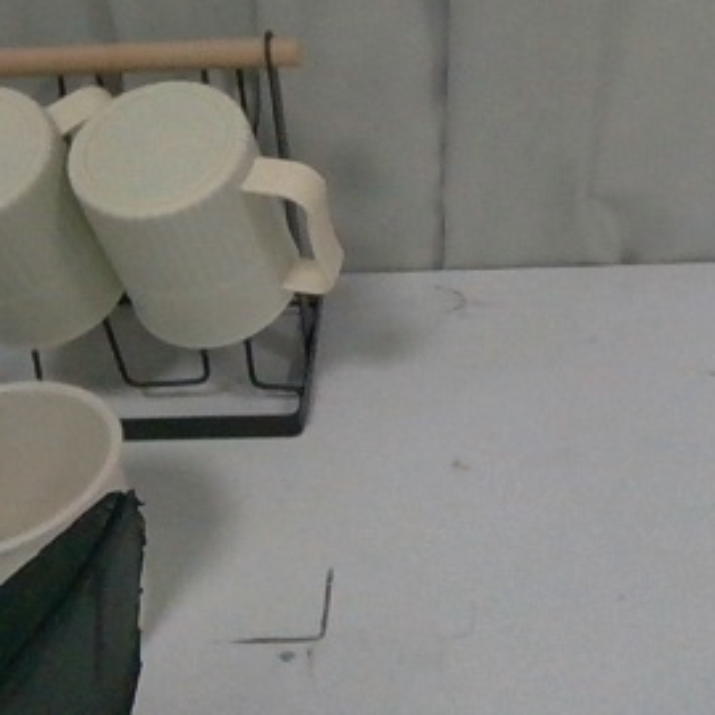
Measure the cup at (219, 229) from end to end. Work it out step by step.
True size: about 11.5 cm
Opposite edges: (149, 88), (266, 322)
Size in pixels = sqrt((266 - 149)^2 + (322 - 88)^2) = 262 px
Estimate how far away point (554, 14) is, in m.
0.521
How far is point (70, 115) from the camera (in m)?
0.446
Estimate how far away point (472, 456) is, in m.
0.494
